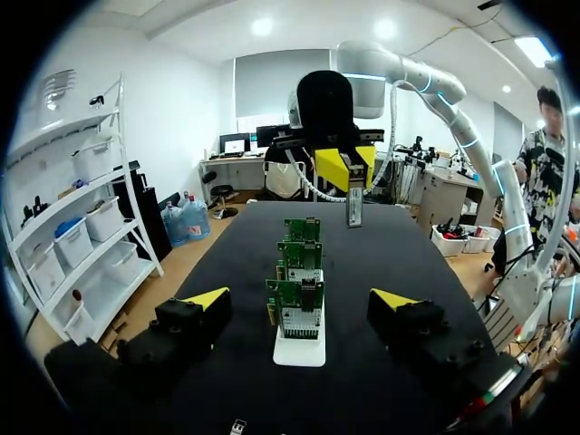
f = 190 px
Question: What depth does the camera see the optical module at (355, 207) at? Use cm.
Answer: 15.7 cm

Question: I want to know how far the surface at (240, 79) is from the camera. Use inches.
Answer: 98.0 in

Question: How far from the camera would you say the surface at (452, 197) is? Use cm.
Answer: 150.3 cm

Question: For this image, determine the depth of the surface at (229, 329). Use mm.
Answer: 284 mm

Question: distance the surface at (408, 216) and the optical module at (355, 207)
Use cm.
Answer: 65.1 cm

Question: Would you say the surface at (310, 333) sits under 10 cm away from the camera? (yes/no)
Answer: No

